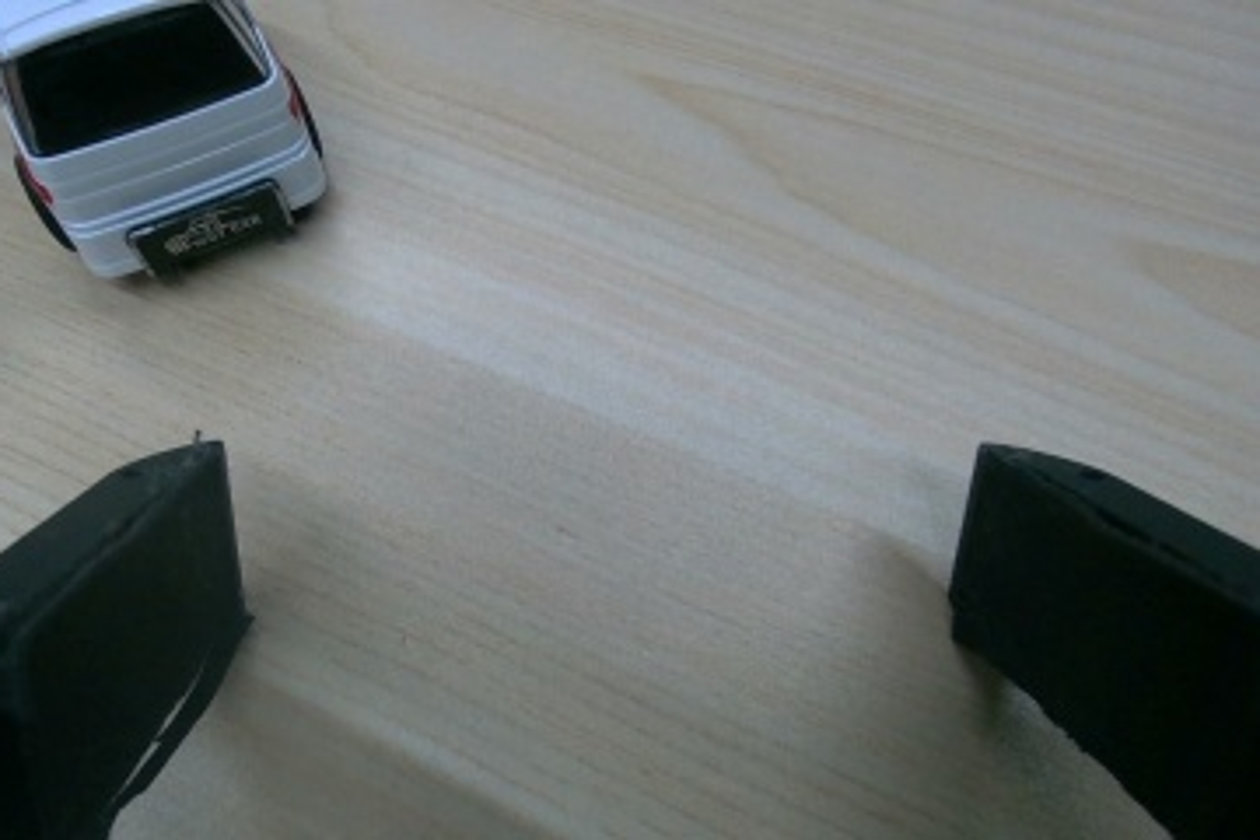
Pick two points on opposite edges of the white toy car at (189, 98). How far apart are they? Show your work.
Physical size ≈ 3.7 cm
Endpoints: (19, 154), (285, 67)
Size in pixels = √((285 - 19)² + (154 - 67)²) = 280 px
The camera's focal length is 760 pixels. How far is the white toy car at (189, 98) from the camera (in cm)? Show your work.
Distance from the camera = focal length · physical size / size in pixels = 760 · 3.7 / 280 = 10.0 cm
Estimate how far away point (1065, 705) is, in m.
0.071
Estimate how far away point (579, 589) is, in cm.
9.8
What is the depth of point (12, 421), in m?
0.109
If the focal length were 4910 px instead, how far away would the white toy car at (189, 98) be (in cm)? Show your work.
Distance from the camera = focal length · physical size / size in pixels = 4910 · 3.7 / 280 = 64.9 cm
